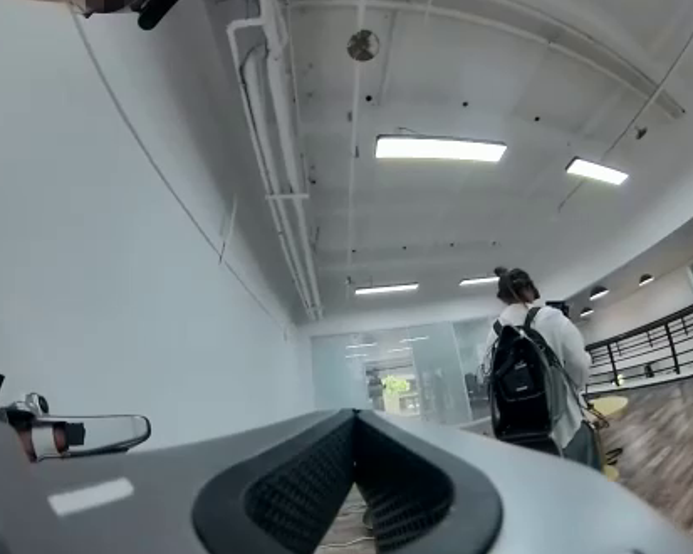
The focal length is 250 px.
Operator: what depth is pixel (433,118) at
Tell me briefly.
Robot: 2.38 metres.
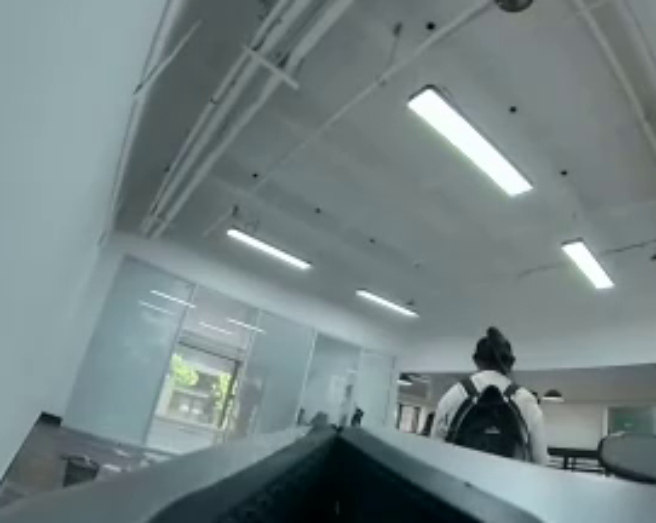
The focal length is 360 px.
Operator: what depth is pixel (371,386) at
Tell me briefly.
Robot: 6.37 metres.
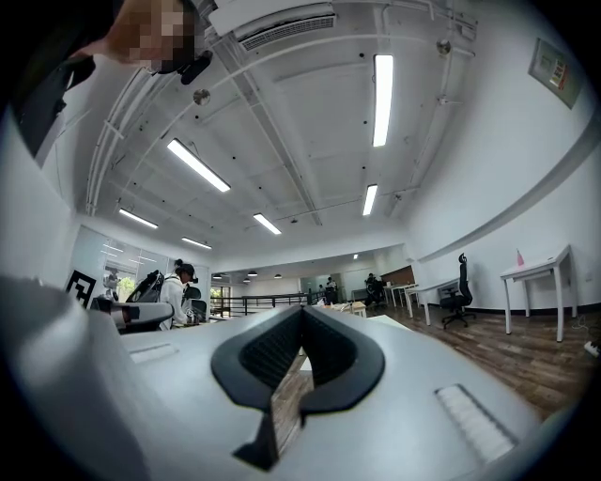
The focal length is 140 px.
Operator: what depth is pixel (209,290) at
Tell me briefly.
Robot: 5.13 metres.
